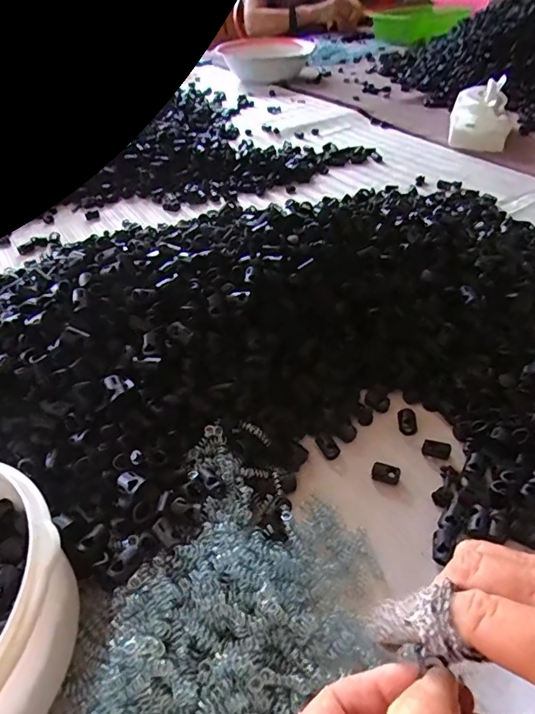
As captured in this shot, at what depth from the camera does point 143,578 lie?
0.265 m

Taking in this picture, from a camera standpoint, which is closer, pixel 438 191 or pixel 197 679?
pixel 197 679

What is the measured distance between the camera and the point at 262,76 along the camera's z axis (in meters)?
1.126

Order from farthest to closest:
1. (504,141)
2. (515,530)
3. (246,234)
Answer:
(504,141), (246,234), (515,530)

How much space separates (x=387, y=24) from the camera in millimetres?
1301

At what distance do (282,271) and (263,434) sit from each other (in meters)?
0.140

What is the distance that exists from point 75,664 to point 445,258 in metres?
0.406

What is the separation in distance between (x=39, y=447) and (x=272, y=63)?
1.125 metres

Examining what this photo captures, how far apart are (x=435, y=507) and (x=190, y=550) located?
0.170 meters

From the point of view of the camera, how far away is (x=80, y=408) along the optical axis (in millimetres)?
317

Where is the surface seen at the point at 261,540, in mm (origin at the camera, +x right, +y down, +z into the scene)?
(-4, 112, 289)

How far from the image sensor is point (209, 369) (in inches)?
14.06

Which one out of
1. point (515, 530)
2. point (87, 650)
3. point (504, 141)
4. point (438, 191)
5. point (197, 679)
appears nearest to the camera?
point (197, 679)

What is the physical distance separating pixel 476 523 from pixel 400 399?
0.391ft

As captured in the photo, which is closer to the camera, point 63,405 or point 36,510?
point 36,510

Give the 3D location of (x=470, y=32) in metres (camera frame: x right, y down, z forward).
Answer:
(0.432, -0.690, 1.004)

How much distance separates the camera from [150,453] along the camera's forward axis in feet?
1.013

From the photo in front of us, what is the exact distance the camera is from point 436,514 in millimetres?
322

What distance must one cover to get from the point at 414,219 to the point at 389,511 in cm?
27.7

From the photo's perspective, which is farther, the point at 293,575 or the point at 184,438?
the point at 184,438

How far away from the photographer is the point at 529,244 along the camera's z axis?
532 mm

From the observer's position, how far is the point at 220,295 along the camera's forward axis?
376 millimetres

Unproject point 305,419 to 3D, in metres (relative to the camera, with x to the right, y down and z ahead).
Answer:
(0.030, 0.050, 0.378)
